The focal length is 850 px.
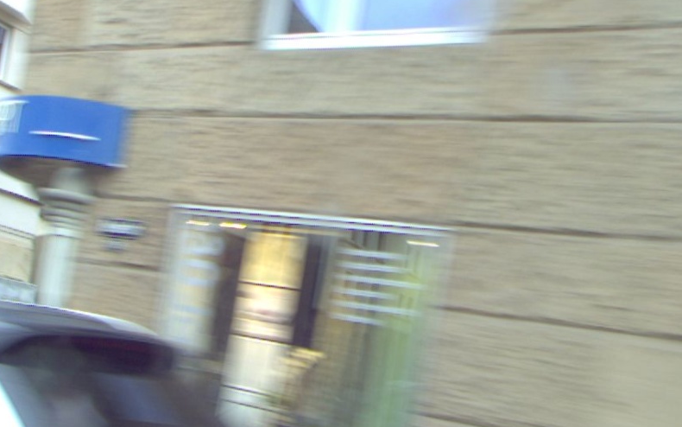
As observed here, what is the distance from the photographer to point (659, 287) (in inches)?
229

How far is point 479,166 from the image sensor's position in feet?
21.4

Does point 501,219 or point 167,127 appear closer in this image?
point 501,219

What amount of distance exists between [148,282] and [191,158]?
1126 mm

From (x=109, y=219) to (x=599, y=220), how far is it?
14.2 ft

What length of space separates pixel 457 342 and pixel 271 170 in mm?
2150

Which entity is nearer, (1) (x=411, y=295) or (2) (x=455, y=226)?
(2) (x=455, y=226)

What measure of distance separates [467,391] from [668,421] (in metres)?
1.32

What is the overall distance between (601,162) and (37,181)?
17.3 feet

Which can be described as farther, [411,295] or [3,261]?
[3,261]

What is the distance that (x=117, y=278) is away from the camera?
25.3ft

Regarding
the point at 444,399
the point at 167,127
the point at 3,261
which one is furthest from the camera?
the point at 3,261

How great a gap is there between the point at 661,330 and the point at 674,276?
0.35m

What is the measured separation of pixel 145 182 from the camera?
7.82m

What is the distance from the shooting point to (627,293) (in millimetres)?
5895

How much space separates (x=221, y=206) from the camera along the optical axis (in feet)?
24.3

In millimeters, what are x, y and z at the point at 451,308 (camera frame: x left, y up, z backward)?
(-802, -674, -6355)

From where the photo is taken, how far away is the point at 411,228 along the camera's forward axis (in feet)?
21.7

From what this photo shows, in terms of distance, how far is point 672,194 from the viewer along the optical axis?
594 centimetres

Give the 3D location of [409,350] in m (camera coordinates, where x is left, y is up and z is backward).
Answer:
(-0.55, -1.07, -6.91)

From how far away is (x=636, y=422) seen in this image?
5.69 metres

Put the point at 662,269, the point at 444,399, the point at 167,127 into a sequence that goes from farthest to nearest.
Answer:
the point at 167,127
the point at 444,399
the point at 662,269

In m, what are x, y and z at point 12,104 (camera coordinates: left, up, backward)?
(3.16, 1.01, -8.14)
